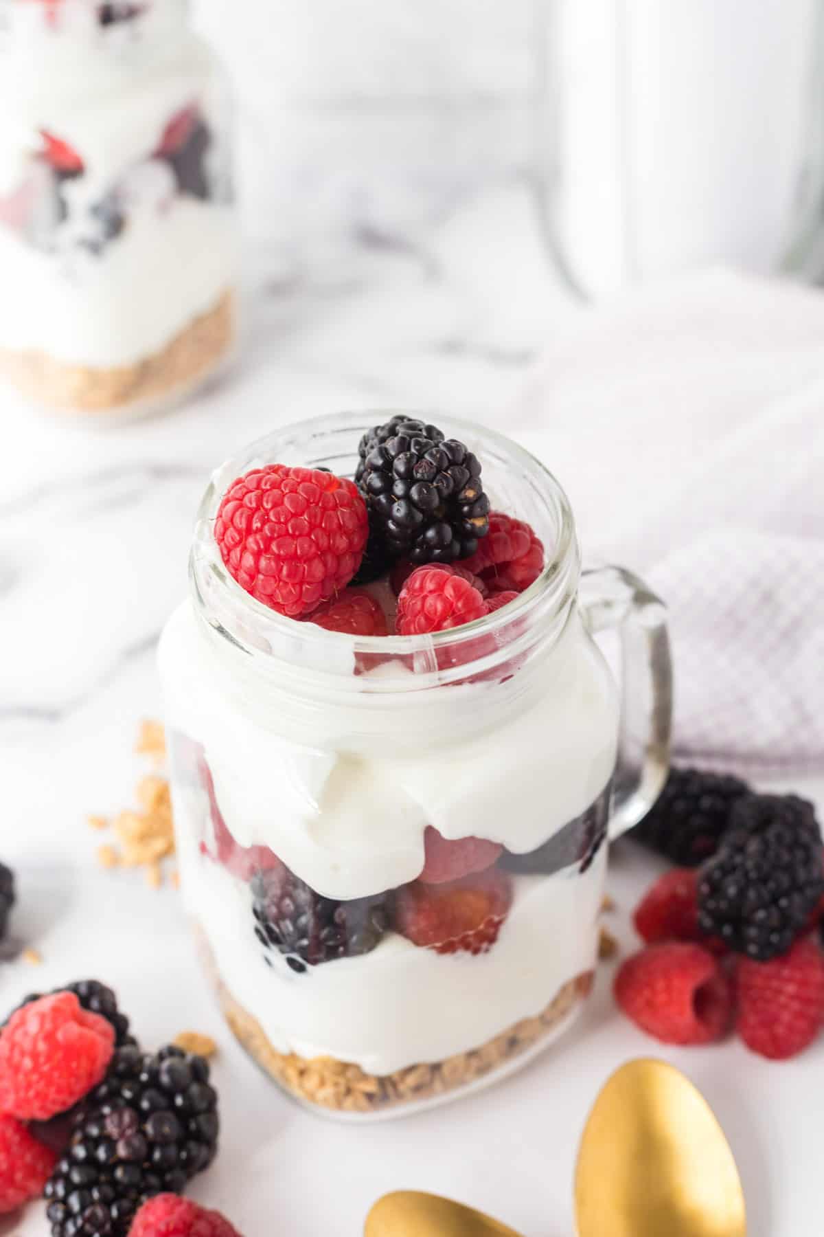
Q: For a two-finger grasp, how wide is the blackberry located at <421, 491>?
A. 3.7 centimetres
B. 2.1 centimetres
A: B. 2.1 centimetres
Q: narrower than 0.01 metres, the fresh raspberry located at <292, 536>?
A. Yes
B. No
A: B. No
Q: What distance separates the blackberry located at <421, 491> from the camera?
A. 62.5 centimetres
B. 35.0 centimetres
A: B. 35.0 centimetres
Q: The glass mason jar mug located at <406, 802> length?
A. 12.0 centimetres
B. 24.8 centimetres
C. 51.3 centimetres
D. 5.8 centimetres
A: A. 12.0 centimetres
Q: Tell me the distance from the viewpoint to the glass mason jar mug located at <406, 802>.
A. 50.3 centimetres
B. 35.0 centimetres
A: B. 35.0 centimetres
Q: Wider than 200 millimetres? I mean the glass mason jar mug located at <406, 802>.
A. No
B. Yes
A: A. No
